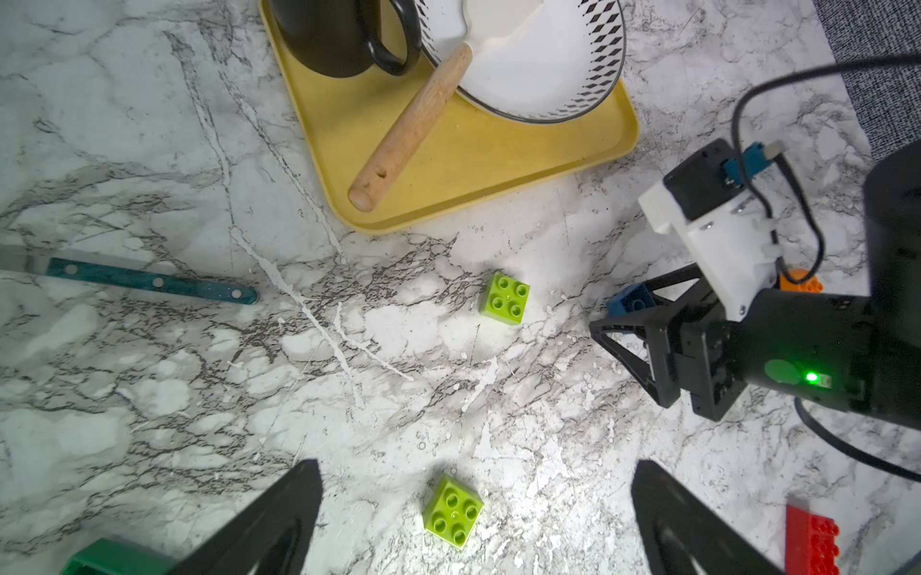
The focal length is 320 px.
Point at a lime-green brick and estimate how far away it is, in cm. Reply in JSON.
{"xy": [453, 511], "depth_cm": 22.1}
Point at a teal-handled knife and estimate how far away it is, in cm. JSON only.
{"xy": [149, 284], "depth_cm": 20.7}
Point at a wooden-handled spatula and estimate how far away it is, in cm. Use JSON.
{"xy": [409, 130], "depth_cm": 17.0}
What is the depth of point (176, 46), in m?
0.24
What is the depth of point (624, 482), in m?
0.27
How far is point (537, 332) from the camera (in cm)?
27.4
